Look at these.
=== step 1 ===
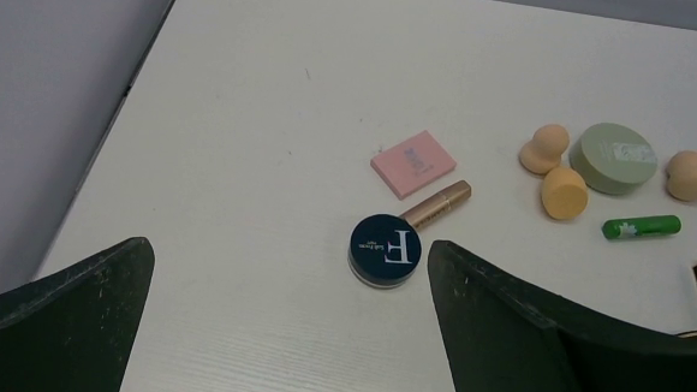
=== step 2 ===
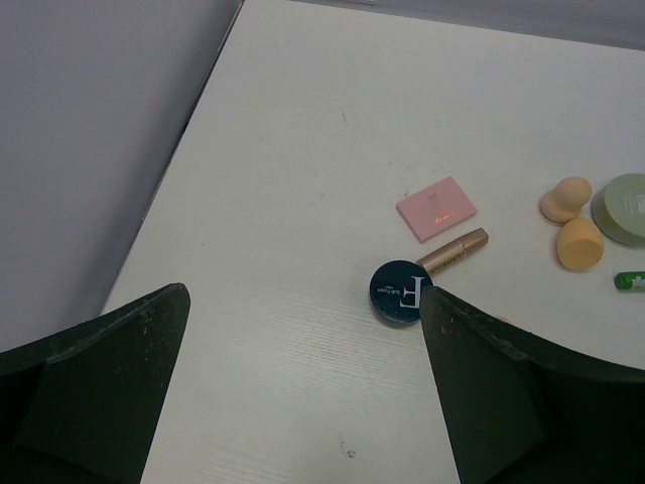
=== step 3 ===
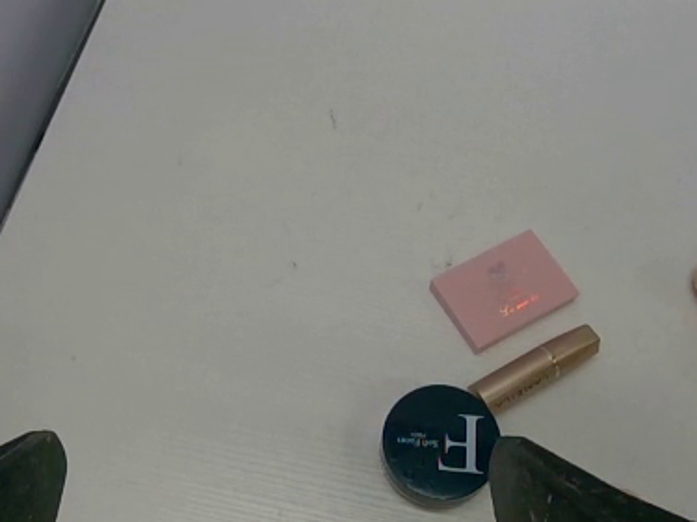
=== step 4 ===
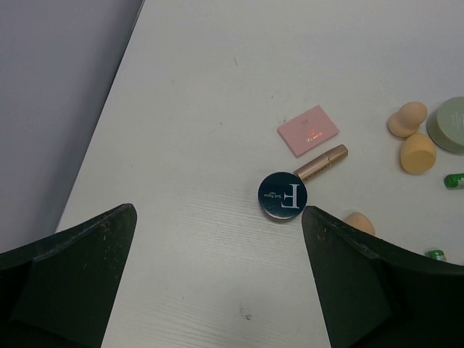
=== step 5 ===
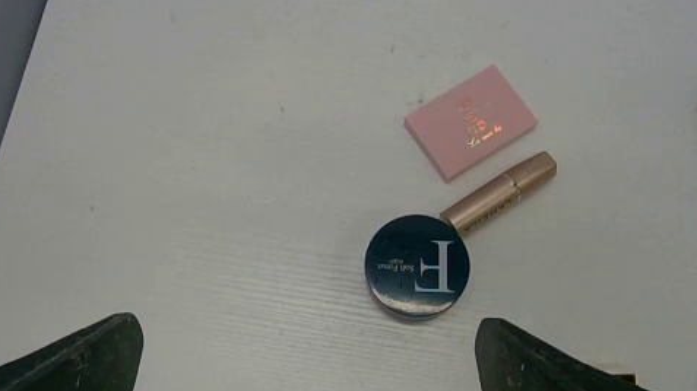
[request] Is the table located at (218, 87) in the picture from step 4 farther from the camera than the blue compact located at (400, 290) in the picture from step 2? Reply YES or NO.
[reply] YES
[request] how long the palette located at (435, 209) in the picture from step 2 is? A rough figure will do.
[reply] around 7 cm
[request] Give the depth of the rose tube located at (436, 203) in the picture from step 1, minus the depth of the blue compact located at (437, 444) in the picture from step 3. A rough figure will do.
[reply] 6 cm
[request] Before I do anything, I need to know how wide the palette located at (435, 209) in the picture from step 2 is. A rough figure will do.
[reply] around 5 cm
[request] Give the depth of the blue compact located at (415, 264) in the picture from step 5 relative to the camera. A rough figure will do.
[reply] around 34 cm
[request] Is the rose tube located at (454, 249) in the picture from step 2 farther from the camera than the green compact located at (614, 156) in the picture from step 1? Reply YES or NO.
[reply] NO
